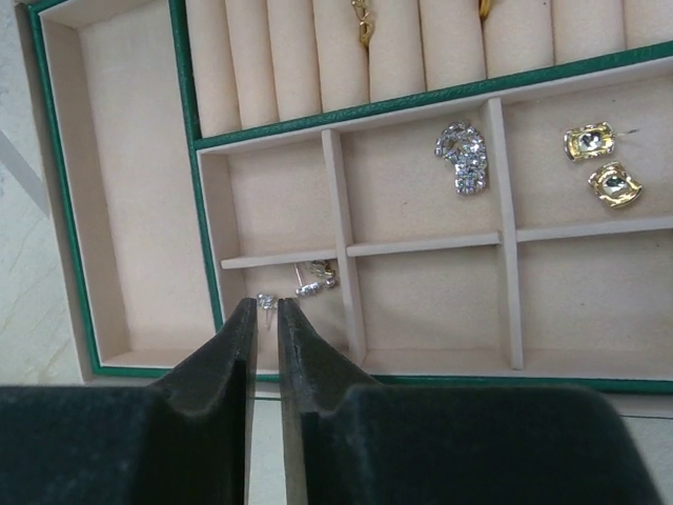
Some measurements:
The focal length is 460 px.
Relative to the gripper's fingertips, which is farther away, the green jewelry box seen at (208, 210) or the gold square earrings seen at (615, 186)? the gold square earrings
I need the green jewelry box seen at (208, 210) at the silver studs seen at (312, 279). Do I move it left or right in the picture? right
To get the silver studs seen at (312, 279) to the gold square earrings seen at (615, 186), which way does it have to go in the frame: down or up? up
